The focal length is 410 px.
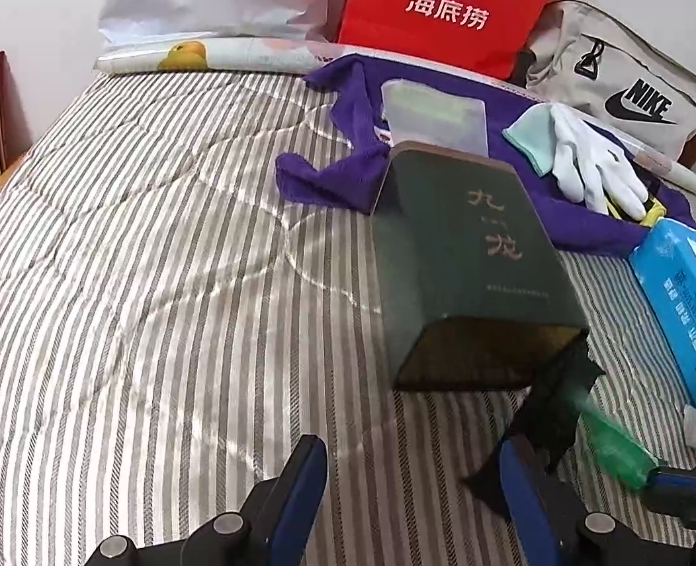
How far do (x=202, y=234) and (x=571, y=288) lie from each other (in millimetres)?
199

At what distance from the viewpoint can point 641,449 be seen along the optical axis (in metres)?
0.149

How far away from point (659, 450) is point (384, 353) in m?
0.191

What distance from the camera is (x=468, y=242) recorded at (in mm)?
166

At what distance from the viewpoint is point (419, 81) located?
369 mm

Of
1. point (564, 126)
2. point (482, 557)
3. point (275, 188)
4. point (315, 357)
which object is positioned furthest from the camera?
point (564, 126)

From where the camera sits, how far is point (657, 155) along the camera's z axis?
1.471 feet

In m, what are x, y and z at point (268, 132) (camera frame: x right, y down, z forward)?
(-0.066, -0.122, 0.308)

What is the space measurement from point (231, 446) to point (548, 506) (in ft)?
0.424

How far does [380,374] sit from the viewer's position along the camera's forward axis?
191mm

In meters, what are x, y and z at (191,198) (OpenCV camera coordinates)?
(-0.102, -0.056, 0.248)

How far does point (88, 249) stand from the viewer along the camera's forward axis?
0.211 meters

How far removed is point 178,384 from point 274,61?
1.074 feet

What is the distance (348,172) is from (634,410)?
0.231 meters

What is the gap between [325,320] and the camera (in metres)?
0.207

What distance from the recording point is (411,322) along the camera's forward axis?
158mm

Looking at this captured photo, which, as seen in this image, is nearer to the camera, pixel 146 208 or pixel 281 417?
pixel 281 417

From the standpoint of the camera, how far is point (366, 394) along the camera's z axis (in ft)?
0.599

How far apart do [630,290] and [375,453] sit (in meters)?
0.256

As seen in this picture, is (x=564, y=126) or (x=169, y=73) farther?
(x=169, y=73)

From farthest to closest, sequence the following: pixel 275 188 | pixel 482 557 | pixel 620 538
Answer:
pixel 275 188 → pixel 482 557 → pixel 620 538

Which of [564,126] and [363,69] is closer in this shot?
[564,126]

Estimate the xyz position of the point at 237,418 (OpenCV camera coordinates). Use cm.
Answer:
(-5.0, 5.7, 16.6)
